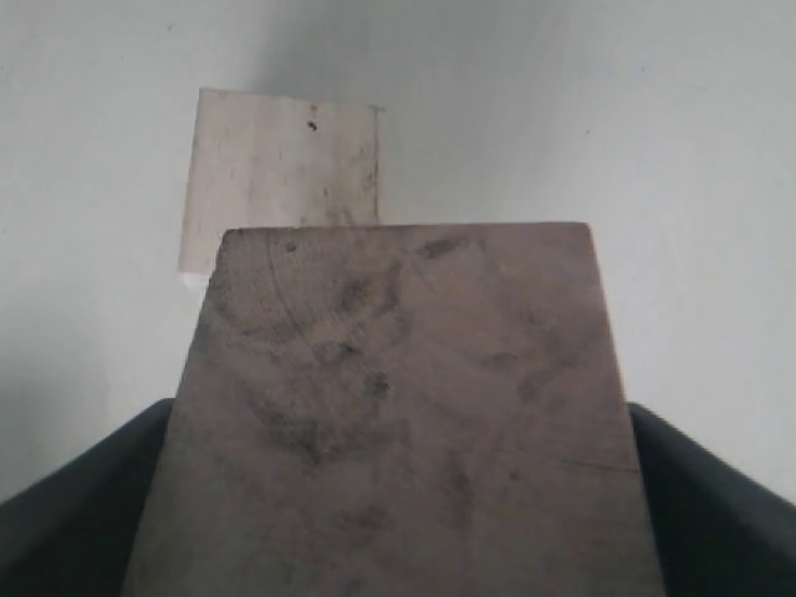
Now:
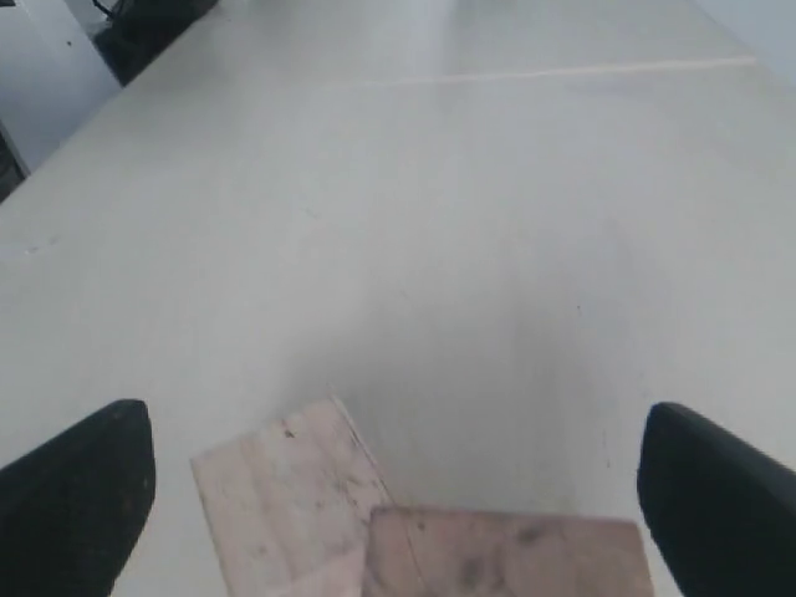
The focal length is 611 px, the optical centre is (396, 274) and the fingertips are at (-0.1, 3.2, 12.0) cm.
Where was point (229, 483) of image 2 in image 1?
[228, 141]
